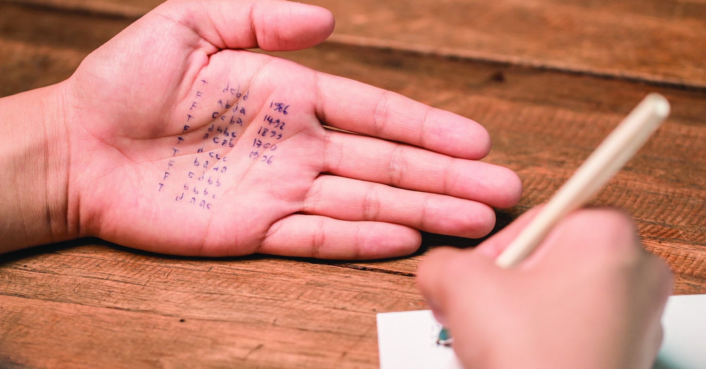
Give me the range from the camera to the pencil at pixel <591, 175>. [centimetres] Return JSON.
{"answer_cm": 23.3}
